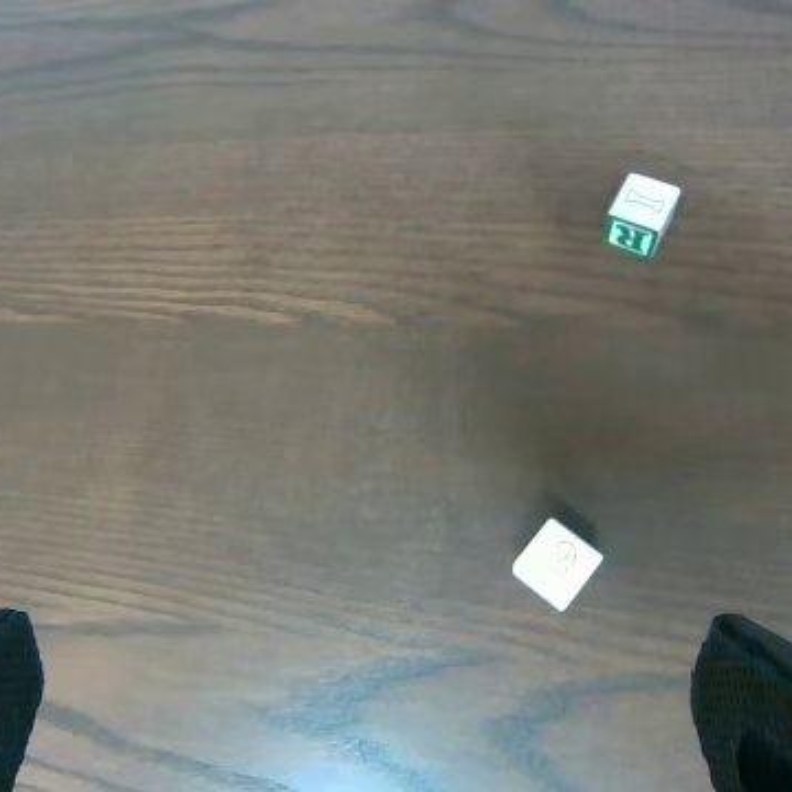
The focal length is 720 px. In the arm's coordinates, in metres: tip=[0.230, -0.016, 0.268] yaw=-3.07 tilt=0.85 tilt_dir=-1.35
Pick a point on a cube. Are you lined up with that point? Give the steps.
Cube: pixel (645, 205)
Going straight down, the gripper lands at: (454, 676)
Gap right in the picture ≈ 0.115 m
Gap up in the picture ≈ 0.238 m
Picture right, in the arm's axes = (cos(yaw), sin(yaw)) = (cos(-3.07), sin(-3.07)) = (-0.997, -0.072)
Picture up, in the arm's axes = (-sin(yaw), cos(yaw)) = (0.072, -0.997)
Move = gap right × picture right + gap up × picture up = 0.115 × (-0.997, -0.072) + 0.238 × (0.072, -0.997) = (-0.098, -0.246) m
Goal = tip + move = (0.230, -0.016) + (-0.098, -0.246) = (0.132, -0.262) m
Length of the move = √((-0.098)² + (-0.246)²) = 0.265 m
Lined up (within 0.02 m)? 0.265 ≥ 0.02, so no
